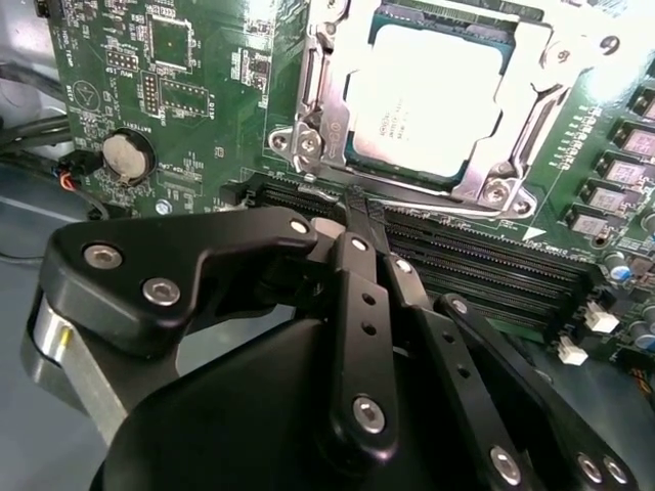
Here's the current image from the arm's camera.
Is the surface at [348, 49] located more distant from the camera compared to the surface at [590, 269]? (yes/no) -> No
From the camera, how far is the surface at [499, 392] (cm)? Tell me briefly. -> It's roughly 9.7 cm from the lens.
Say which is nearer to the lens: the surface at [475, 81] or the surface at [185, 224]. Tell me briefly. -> The surface at [185, 224] is the nearer one.
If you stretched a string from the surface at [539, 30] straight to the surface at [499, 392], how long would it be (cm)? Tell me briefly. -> roughly 10.0 cm
